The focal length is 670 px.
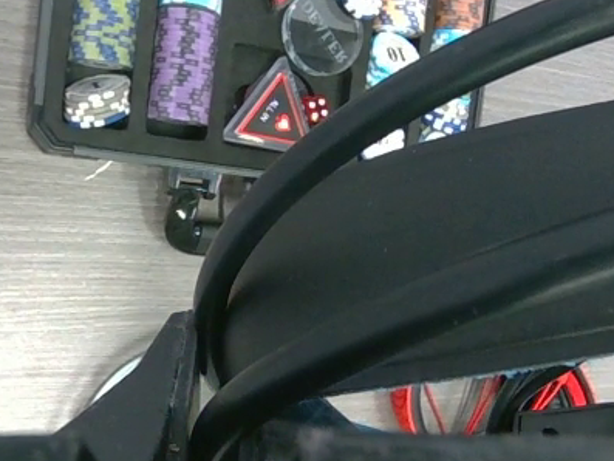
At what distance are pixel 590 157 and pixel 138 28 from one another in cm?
36.5

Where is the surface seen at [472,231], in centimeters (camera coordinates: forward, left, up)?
(8.6, -2.0, 0.0)

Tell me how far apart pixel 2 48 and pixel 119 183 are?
4.57 inches

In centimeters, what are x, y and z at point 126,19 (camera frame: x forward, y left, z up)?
(38.8, 10.8, 12.5)

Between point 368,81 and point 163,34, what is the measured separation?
0.158m

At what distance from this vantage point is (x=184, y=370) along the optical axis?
10.2 centimetres

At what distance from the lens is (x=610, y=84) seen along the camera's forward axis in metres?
0.682

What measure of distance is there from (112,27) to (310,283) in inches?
13.16

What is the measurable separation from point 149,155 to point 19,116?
9.4cm

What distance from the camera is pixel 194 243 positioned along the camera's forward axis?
1.530 ft

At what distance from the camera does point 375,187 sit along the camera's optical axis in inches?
3.89

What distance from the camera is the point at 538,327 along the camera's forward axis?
0.077 meters

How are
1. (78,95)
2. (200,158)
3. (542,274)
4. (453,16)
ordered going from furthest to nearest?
(453,16), (200,158), (78,95), (542,274)

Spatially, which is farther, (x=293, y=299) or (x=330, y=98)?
(x=330, y=98)

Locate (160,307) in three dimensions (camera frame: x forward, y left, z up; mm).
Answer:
(480, 108, -56)

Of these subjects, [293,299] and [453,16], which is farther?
[453,16]

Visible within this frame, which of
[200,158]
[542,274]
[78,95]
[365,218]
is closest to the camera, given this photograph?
[542,274]

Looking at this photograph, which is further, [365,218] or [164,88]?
[164,88]

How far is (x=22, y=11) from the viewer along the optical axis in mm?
420

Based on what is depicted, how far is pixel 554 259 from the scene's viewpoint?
6.8 centimetres

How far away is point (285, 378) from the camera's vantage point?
79mm

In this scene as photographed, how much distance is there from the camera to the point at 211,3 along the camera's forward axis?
41.1 centimetres

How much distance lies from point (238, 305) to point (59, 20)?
1.095 feet
